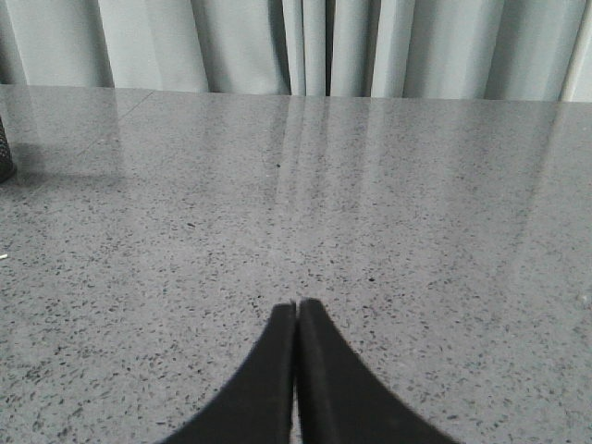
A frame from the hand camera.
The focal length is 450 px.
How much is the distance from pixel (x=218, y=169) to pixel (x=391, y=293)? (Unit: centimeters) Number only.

20.5

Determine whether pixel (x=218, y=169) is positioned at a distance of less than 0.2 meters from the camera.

no

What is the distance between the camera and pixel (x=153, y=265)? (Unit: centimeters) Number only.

26.6

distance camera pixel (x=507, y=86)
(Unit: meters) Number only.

0.668

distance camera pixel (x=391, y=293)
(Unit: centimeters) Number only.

24.9

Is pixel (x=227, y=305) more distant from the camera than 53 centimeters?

no

